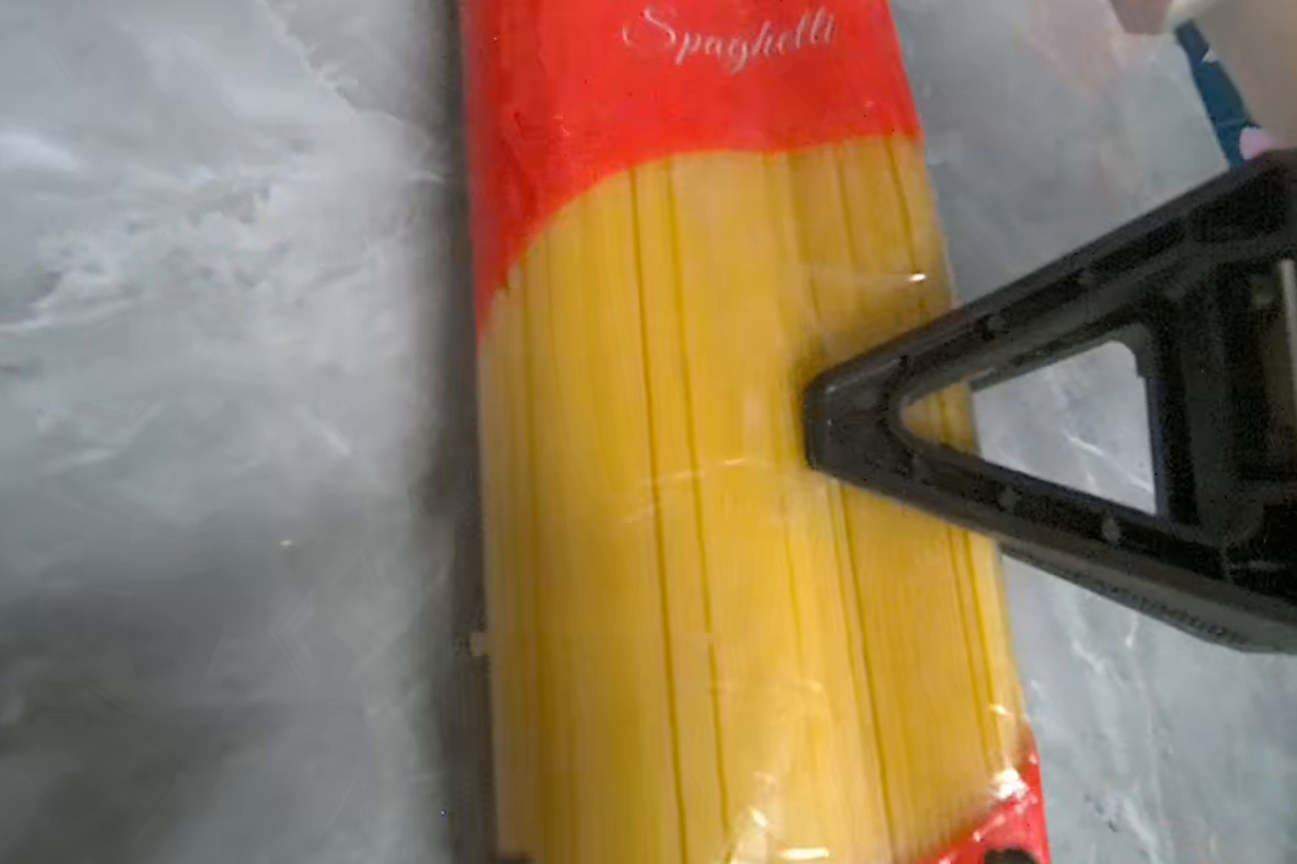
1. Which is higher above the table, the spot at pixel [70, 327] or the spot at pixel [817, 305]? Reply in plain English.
It's the spot at pixel [817, 305].
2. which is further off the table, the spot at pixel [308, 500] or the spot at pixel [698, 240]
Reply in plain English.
It's the spot at pixel [698, 240].
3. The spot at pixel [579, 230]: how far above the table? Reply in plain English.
Its height is 3.2cm.
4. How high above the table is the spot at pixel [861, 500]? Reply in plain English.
Its height is 4.7cm.
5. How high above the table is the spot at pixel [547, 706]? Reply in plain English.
It's 2.4cm up.
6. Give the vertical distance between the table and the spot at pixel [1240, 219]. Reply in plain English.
It's 10.5cm up.
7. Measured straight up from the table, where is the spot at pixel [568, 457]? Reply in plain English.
It's 2.9cm up.
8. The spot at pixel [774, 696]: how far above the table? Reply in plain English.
Its height is 4.4cm.
